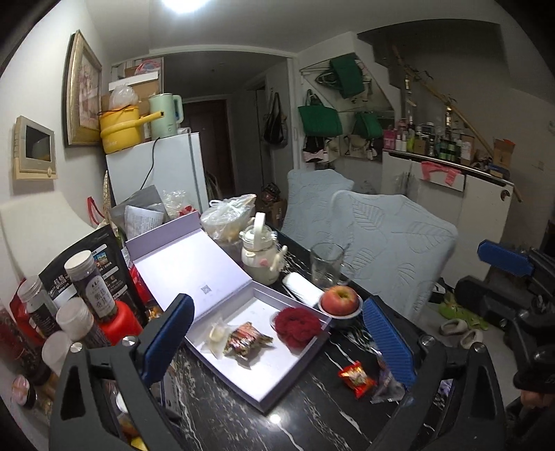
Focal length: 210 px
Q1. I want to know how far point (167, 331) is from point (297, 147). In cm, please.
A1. Estimated: 215.9 cm.

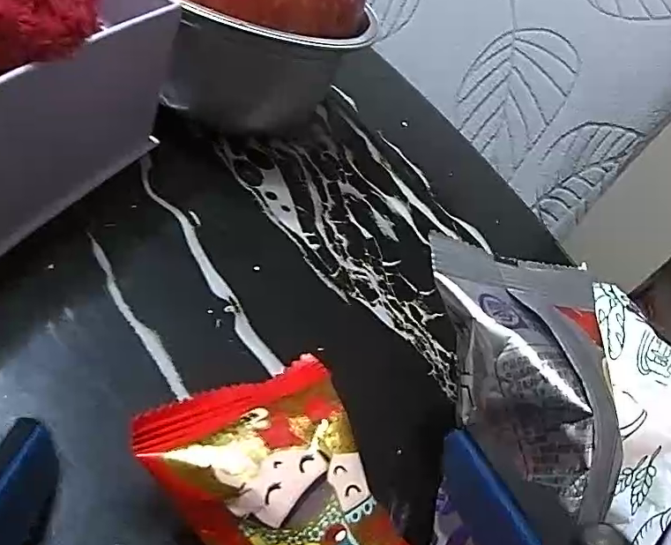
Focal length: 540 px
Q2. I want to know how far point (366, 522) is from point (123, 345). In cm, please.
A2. Estimated: 7.9 cm.

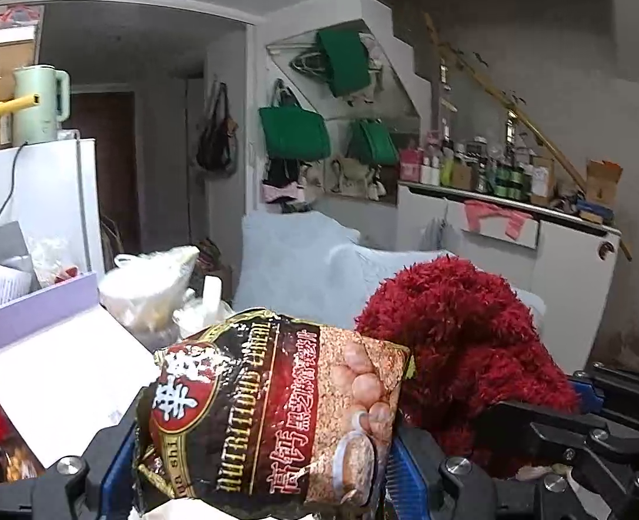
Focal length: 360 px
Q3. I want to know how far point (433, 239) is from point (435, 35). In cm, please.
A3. Estimated: 131.1 cm.

